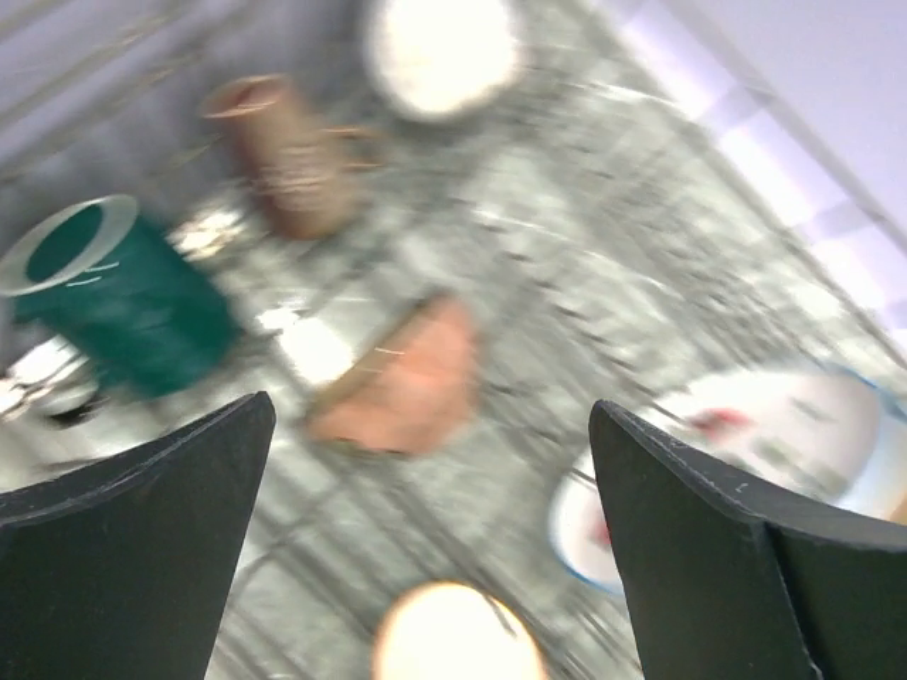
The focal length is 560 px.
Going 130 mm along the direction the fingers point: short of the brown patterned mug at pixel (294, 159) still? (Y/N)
Y.
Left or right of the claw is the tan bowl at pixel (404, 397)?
Left.
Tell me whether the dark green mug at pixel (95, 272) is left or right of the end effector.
Left.
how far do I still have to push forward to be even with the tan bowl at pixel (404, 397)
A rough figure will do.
Roughly 87 mm.
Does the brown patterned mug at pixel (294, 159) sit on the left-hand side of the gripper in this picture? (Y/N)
Y.
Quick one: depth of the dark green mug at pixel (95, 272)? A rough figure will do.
Roughly 275 mm.
